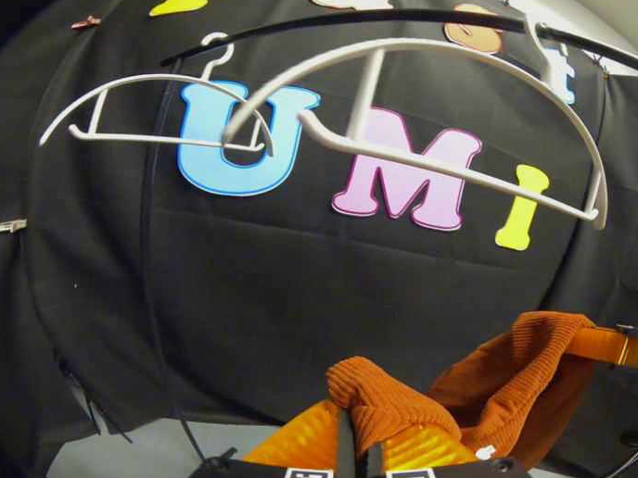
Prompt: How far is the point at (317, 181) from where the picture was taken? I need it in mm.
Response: 662

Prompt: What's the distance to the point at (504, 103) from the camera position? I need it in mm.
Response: 651

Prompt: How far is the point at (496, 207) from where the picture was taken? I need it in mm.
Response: 711

